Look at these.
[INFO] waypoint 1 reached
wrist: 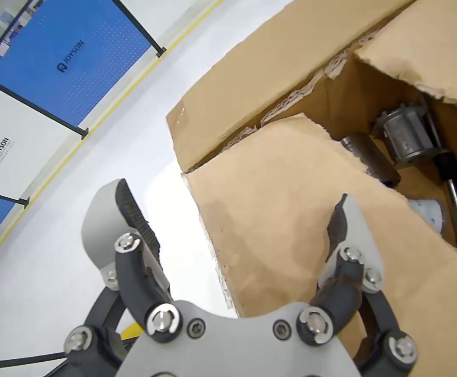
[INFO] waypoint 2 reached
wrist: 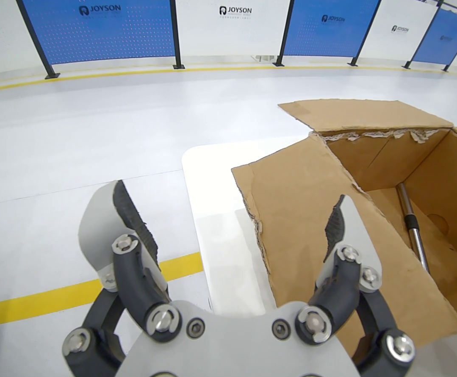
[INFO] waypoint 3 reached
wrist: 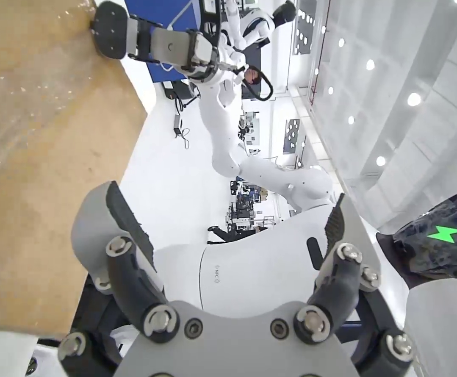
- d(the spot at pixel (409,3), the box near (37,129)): 20.4 ft.
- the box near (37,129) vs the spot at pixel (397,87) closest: The box near (37,129).
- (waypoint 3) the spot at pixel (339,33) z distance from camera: 18.3 ft.
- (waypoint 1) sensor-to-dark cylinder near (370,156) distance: 0.7 ft.
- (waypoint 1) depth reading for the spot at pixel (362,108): 0.7 ft.
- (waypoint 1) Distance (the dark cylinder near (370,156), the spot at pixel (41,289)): 8.5 ft.
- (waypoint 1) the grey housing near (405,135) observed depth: 0.7 ft.
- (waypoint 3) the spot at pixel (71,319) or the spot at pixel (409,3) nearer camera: The spot at pixel (71,319).
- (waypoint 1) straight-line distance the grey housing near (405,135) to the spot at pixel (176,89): 6.5 ft.
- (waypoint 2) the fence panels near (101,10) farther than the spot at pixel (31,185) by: 2.4 ft.
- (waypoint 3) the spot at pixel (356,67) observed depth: 17.3 ft.
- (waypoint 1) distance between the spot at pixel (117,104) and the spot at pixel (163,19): 3.6 ft.
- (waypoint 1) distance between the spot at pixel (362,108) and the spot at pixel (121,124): 7.8 ft.
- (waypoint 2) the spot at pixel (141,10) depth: 6.7 ft.
